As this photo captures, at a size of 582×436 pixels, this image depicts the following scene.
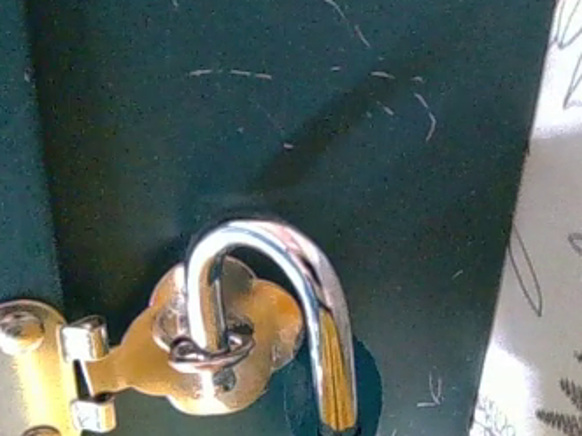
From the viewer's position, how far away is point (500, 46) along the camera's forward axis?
0.083 m

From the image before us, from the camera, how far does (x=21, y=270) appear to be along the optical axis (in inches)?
3.03

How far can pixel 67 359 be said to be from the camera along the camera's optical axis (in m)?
0.080

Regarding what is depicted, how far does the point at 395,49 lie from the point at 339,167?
0.053 feet

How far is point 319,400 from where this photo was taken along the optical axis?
0.075 meters

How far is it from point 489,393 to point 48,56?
78 mm

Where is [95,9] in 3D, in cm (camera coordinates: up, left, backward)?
(2.2, 2.0, -7.3)

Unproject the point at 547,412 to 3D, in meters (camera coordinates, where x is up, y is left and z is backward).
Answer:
(-0.026, -0.035, -0.091)

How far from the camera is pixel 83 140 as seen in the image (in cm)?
7.7

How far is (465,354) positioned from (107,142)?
6.3cm

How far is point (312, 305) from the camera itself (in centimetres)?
7.3

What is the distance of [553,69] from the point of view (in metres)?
0.083

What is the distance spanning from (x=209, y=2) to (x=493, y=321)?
0.201 ft

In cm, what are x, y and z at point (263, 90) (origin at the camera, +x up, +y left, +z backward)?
(1.5, 0.3, -8.1)

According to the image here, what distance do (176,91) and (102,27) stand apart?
10 mm

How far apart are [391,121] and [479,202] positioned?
0.018 metres

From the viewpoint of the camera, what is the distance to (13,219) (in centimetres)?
7.5

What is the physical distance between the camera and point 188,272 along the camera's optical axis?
7.9 cm

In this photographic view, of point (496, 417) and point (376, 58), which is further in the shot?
point (496, 417)

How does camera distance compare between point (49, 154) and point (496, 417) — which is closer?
point (49, 154)

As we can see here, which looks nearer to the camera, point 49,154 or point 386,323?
point 49,154
